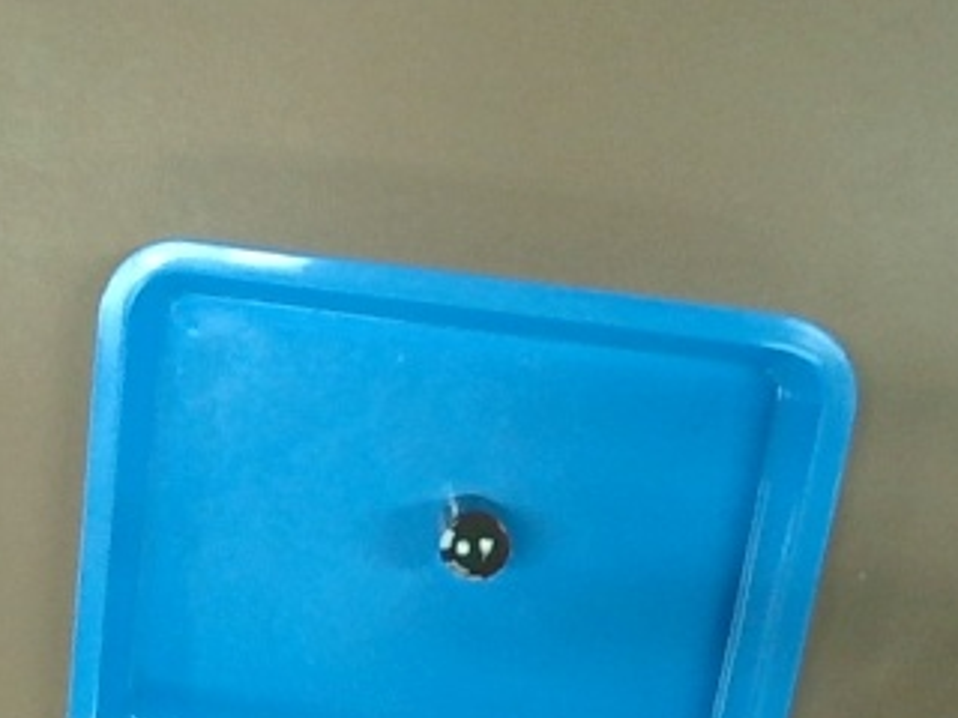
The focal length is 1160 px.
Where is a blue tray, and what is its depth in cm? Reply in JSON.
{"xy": [282, 653], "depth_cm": 57.4}
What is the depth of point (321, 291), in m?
0.526
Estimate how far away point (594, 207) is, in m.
0.523
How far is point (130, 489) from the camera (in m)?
0.547
